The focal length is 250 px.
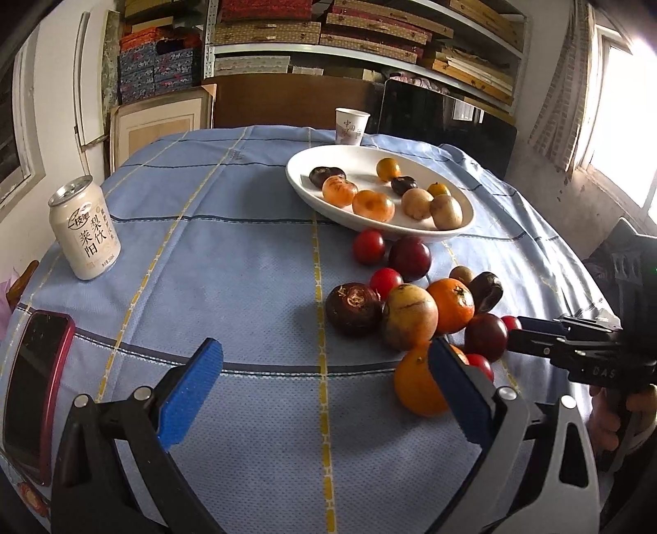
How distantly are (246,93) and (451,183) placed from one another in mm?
1174

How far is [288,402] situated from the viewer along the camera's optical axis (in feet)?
0.453

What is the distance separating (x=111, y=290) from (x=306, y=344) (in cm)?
18.6

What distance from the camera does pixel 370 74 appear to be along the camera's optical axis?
1.070 meters

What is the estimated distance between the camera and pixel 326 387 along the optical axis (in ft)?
0.486

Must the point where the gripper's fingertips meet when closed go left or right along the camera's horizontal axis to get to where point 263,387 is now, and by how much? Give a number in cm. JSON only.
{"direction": "left", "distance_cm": 3.8}

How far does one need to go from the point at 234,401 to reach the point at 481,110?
1.682m

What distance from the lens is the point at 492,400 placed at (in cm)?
6.2

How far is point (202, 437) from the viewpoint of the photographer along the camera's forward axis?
111 millimetres

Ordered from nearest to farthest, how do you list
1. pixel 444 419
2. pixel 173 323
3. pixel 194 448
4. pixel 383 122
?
pixel 194 448 → pixel 444 419 → pixel 173 323 → pixel 383 122

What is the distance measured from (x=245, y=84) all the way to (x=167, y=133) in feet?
1.556

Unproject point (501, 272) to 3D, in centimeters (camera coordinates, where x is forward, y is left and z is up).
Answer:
(26.1, -22.1, -0.1)

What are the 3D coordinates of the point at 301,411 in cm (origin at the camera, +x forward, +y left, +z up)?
(13.5, 1.4, -8.4)

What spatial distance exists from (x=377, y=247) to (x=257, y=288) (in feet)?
0.354

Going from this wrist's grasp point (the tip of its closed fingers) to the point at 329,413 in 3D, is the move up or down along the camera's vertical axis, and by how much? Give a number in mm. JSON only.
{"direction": "down", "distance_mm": 51}

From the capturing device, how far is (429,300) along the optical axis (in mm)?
155

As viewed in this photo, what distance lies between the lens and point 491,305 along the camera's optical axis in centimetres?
19.2

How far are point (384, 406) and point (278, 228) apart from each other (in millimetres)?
196

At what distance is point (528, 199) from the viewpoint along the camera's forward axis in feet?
4.009

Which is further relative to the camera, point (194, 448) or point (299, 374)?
point (299, 374)

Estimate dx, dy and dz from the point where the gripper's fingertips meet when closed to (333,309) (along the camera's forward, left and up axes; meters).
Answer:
(0.045, -0.006, 0.008)

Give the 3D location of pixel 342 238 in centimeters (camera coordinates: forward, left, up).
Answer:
(25.8, -1.8, 3.3)

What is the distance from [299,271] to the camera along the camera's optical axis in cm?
21.9

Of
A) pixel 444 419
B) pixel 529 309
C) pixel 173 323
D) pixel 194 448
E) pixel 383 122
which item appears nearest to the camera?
pixel 194 448

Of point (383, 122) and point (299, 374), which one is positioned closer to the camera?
point (299, 374)

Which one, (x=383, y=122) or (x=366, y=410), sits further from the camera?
(x=383, y=122)

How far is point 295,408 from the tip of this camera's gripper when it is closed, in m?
0.052
